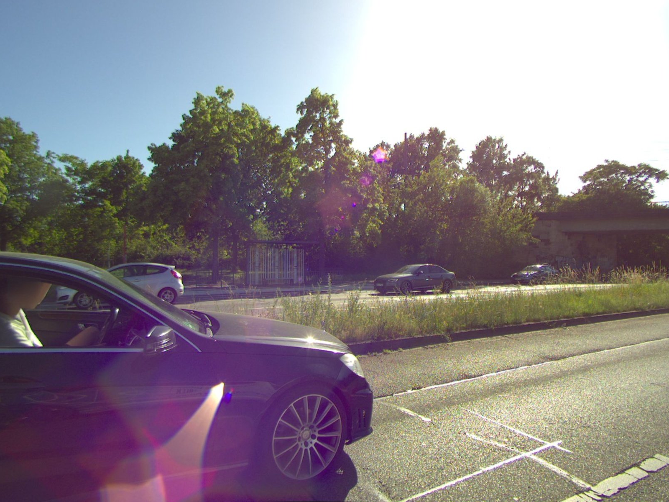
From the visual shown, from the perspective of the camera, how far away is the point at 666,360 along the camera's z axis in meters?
6.43

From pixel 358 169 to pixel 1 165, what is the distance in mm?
21714

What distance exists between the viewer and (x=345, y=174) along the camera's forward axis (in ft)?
98.7

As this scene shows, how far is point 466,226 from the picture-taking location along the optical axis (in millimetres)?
36560

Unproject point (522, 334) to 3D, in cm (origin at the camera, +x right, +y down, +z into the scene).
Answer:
(356, 152, 795)

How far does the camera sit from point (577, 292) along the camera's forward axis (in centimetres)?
1235

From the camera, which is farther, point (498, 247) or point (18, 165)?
point (18, 165)

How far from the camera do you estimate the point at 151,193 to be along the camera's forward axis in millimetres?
23133

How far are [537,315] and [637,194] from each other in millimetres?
61045

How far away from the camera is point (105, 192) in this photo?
4496 cm

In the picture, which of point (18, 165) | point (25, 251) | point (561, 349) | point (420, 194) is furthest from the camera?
point (25, 251)

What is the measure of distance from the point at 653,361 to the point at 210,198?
2206cm

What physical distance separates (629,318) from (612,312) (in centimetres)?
44

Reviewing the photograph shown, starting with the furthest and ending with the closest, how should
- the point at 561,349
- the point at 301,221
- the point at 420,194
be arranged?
the point at 420,194, the point at 301,221, the point at 561,349

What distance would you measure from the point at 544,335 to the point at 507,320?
3.20ft

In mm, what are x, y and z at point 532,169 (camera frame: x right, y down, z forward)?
(26719, -10643, 57129)

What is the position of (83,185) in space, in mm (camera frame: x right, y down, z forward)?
(-28894, -7191, 46119)

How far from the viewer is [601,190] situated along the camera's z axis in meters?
57.5

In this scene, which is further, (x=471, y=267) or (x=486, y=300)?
(x=471, y=267)

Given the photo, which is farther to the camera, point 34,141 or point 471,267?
point 34,141

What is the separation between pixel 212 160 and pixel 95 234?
27884mm

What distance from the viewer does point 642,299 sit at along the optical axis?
12.5 m

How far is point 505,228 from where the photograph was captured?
37686 millimetres
